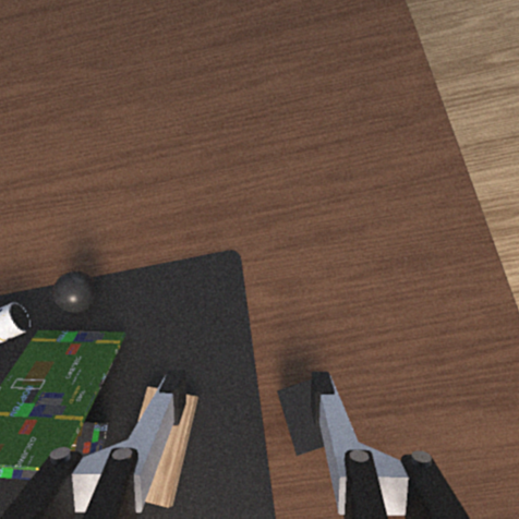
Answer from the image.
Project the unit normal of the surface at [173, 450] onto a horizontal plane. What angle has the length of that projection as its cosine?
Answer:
90 degrees
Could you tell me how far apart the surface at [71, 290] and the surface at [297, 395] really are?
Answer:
241 millimeters
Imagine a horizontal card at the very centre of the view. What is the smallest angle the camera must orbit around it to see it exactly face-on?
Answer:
23 degrees
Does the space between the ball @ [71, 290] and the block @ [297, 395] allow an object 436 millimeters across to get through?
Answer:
no
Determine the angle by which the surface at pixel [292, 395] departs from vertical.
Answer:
90 degrees
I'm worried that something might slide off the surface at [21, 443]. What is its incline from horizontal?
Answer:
30 degrees
